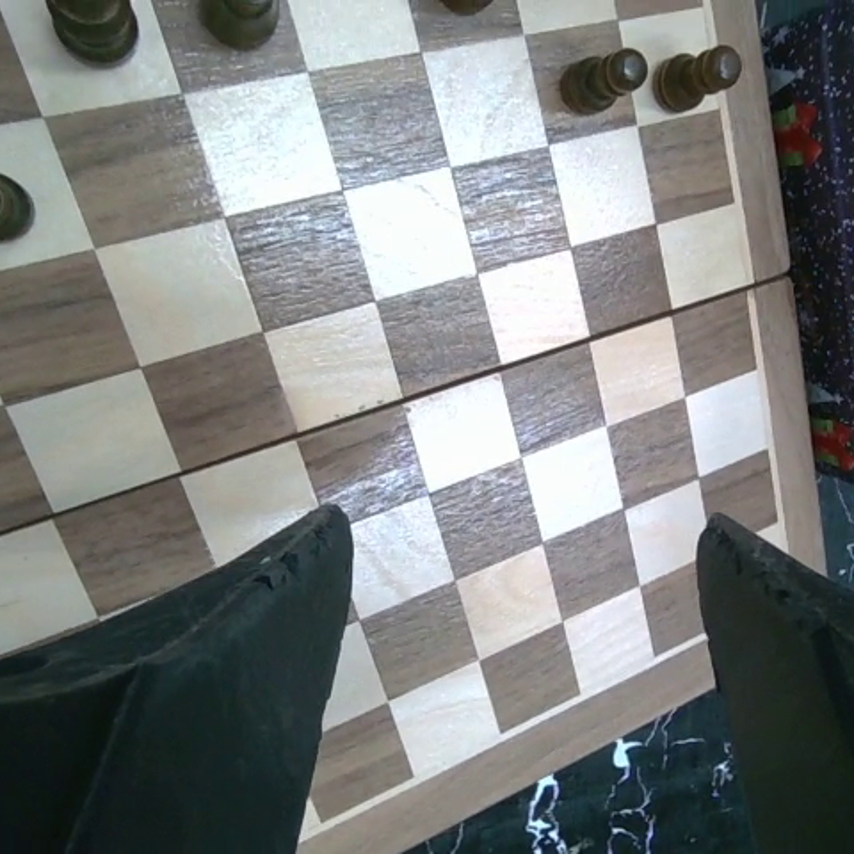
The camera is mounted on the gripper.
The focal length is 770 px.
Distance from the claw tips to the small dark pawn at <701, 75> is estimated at 5.6 in.
